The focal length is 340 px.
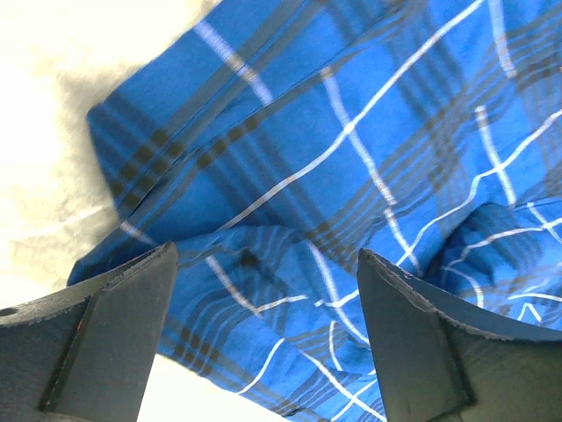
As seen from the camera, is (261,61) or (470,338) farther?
(261,61)

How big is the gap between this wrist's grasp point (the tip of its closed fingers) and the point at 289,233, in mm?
62

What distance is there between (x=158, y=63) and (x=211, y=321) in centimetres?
15.4

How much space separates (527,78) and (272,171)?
205 millimetres

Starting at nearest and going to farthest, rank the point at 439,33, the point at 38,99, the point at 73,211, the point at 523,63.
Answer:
the point at 38,99
the point at 73,211
the point at 439,33
the point at 523,63

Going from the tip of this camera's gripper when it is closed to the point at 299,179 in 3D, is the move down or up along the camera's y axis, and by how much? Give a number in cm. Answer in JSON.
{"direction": "up", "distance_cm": 3.7}

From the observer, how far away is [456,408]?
0.069 meters

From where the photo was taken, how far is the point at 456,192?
0.266 m

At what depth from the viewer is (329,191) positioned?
20.8 centimetres

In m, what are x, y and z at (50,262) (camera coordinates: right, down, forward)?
(-0.115, 0.025, 0.171)

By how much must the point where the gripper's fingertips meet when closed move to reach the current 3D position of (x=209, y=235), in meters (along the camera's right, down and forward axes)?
(-0.032, -0.006, 0.037)

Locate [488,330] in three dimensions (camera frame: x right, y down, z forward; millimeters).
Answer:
(40, 22, 65)

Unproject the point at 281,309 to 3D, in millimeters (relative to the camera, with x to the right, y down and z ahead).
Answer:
(1, 67, 237)

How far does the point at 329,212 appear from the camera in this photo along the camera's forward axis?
21.5cm

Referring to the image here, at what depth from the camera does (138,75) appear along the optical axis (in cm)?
14.6

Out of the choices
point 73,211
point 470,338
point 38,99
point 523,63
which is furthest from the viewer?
point 523,63

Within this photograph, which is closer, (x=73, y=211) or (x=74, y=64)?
(x=74, y=64)

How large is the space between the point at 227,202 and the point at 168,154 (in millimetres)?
42

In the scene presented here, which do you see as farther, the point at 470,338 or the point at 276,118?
the point at 276,118

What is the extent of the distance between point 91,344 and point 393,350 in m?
0.082

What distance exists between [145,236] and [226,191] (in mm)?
46

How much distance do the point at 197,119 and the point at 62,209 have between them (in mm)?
79

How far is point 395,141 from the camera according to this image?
21.7cm

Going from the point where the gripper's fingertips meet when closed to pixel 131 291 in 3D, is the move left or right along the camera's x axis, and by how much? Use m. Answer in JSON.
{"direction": "left", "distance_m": 0.039}

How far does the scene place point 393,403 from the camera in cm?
10.1

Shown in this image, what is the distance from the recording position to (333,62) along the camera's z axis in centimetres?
17.1

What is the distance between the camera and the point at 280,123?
0.578 ft
